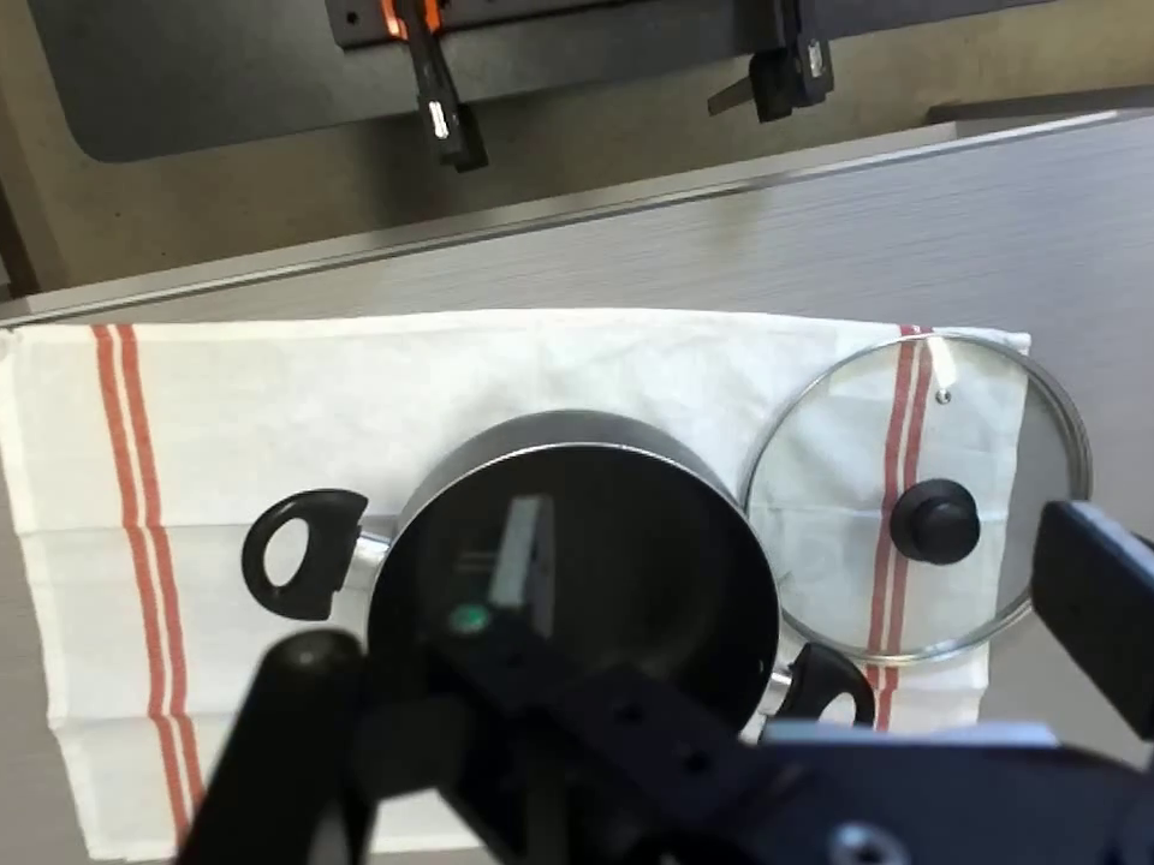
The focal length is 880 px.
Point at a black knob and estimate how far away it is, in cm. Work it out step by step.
Position in the image: (939, 522)
Edges: (888, 522), (980, 522)
Size in pixels = 980 - 888 = 92 px
True size ≈ 6.2 cm
Distance from the camera = focal length × true size / size in pixels = 880 × 6.2 / 92 = 59.3 cm
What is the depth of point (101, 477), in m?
0.59
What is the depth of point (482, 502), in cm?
58.7
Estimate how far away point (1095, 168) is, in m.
0.58
